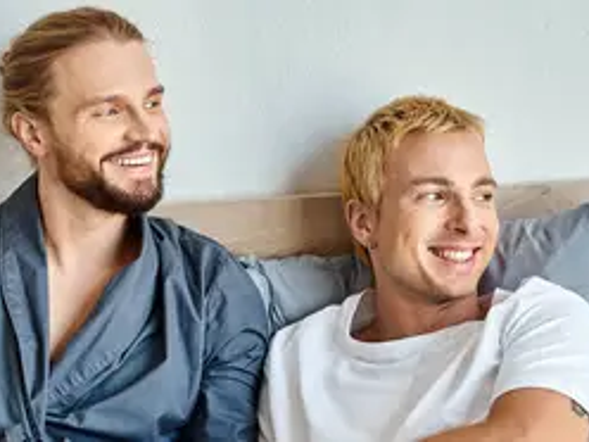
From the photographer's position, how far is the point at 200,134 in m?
1.93

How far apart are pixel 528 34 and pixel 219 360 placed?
65cm

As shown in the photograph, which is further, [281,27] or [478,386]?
[281,27]

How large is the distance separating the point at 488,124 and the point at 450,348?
0.44 meters

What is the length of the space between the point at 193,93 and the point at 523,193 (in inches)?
19.8

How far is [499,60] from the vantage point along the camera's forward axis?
1.93m

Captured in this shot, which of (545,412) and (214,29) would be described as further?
(214,29)

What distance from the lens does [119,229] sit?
1.78m

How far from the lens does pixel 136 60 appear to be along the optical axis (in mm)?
1715

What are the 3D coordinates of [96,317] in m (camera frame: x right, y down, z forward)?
(-0.26, 0.12, 1.72)

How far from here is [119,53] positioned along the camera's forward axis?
66.9 inches

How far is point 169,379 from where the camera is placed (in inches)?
67.6

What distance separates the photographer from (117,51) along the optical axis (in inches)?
66.9

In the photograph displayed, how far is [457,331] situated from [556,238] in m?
0.24

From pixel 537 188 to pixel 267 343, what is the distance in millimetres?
469

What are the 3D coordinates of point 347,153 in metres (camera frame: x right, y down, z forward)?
(0.07, -0.09, 1.81)

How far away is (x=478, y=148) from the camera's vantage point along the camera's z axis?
1716 mm

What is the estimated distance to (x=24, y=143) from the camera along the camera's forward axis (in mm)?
1742

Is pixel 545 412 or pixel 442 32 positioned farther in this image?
pixel 442 32

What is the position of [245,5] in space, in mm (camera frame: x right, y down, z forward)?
(-69, -304, 1878)

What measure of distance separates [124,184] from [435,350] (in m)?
0.45
